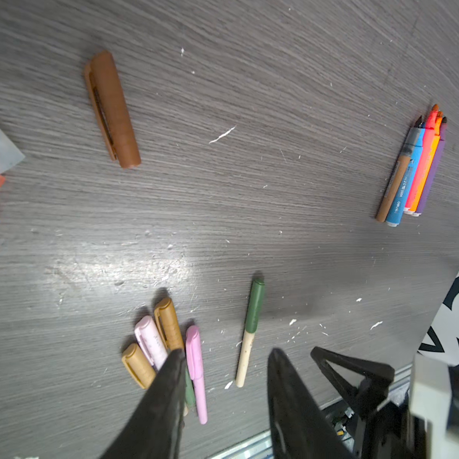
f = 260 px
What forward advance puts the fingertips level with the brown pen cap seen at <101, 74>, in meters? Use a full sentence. In the pointing direction, the distance still to close between the jaws and the brown pen cap seen at <101, 74> is 0.092m.
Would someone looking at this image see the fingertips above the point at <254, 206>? No.
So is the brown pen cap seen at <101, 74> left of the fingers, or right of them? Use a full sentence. To grasp the brown pen cap seen at <101, 74>, the jaws have to slide left.
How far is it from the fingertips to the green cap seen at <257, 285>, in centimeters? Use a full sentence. Right now, the green cap seen at <257, 285> is 16.7cm from the gripper tips.
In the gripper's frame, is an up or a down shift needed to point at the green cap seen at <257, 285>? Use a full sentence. For pointing at the green cap seen at <257, 285>, the required vertical shift in the gripper frame is down.
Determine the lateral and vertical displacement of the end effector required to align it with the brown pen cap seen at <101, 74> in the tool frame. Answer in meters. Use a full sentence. The sideways and vertical offset from the gripper's axis to the brown pen cap seen at <101, 74> is 0.064m left and 0.092m up.
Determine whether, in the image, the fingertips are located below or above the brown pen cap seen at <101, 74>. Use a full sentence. The fingertips appear below the brown pen cap seen at <101, 74> in the image.
